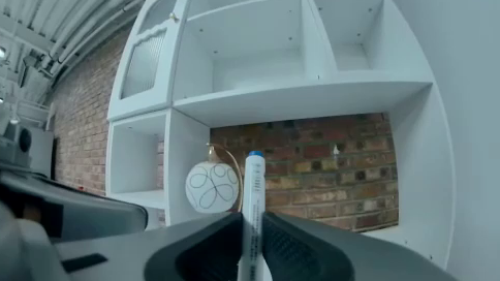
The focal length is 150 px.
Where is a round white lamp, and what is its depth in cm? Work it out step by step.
Location: (214, 185)
Edge pixels: (193, 167), (236, 198)
Size in the image = sqrt((236 - 193)^2 + (198 - 167)^2) = 53 px
Actual size: about 12.2 cm
Depth = focal length * actual size / size in the image = 150 * 12.2 / 53 = 34.5 cm
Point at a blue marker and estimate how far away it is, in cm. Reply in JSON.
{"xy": [249, 267], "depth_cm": 9.5}
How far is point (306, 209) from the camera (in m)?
0.54
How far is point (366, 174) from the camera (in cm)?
51.3
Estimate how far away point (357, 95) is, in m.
0.35
